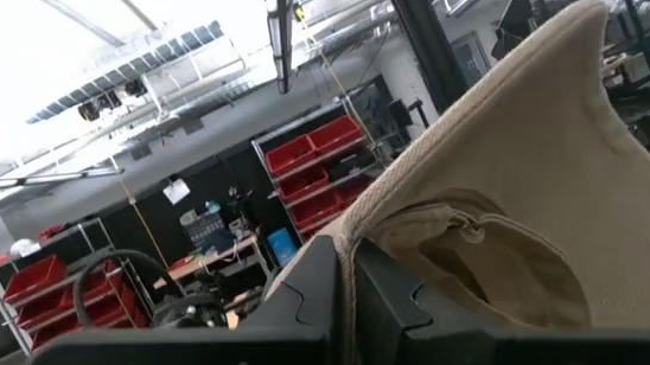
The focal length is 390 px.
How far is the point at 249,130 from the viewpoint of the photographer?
15.803 ft

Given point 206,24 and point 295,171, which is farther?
point 295,171

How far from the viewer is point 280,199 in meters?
4.740

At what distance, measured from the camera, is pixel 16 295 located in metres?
4.149

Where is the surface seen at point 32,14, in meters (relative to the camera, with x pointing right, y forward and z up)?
(-2.235, 2.826, 1.284)

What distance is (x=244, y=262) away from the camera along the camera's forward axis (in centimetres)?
448.0

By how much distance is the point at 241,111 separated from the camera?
4.812 m

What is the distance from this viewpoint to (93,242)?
456.5 cm

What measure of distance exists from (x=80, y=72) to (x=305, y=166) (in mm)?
2560

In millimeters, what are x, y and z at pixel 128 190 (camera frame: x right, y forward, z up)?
(-2453, 4664, -96)

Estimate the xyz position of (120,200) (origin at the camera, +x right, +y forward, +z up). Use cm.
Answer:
(-255.7, 465.5, -22.9)

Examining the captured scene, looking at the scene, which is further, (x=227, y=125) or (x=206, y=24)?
(x=227, y=125)

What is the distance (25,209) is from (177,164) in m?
1.884

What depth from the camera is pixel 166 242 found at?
4.754 metres

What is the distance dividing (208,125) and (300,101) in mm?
1203

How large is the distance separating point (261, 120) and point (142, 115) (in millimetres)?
1387

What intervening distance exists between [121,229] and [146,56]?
2.186 m

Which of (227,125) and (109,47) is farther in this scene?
(227,125)

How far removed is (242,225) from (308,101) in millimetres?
1777

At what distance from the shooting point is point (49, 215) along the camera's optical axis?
4492 millimetres

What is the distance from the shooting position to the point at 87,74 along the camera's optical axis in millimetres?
3673
